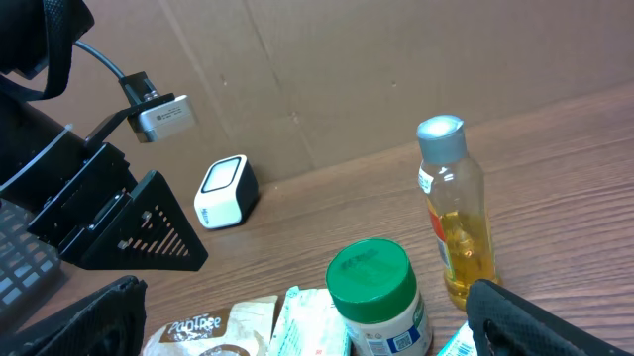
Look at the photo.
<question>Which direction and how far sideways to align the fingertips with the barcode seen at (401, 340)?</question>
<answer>6.3 centimeters to the right</answer>
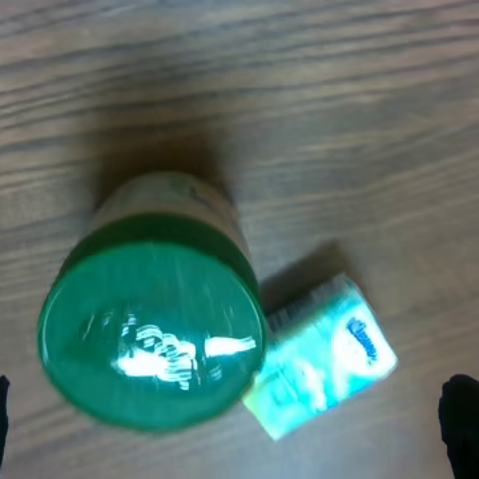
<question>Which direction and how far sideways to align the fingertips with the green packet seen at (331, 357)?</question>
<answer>4.5 centimeters to the right</answer>
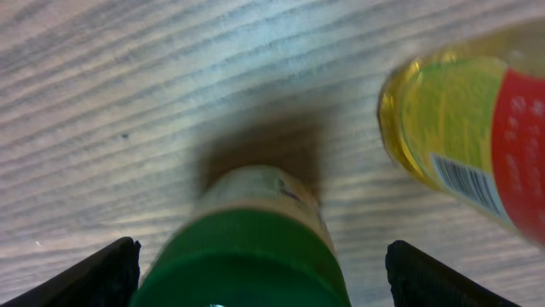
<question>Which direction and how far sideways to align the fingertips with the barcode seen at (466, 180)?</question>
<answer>6.0 centimeters to the right</answer>
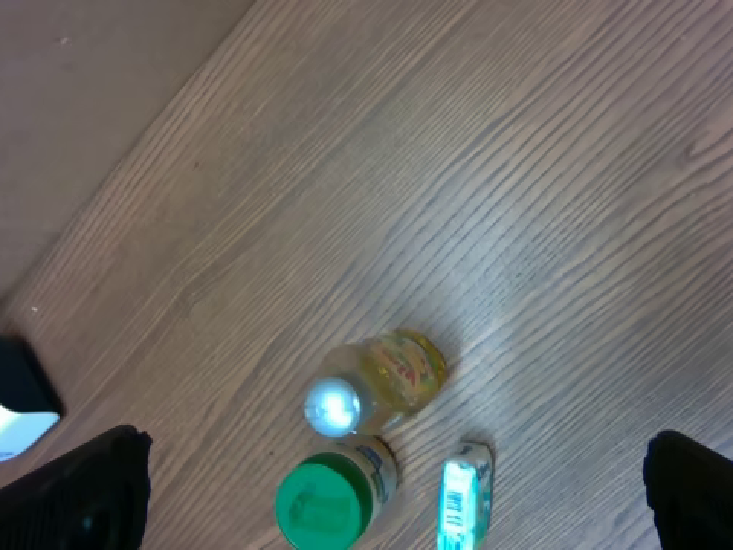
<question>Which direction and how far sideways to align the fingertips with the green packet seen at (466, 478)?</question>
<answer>3.9 centimeters to the right</answer>
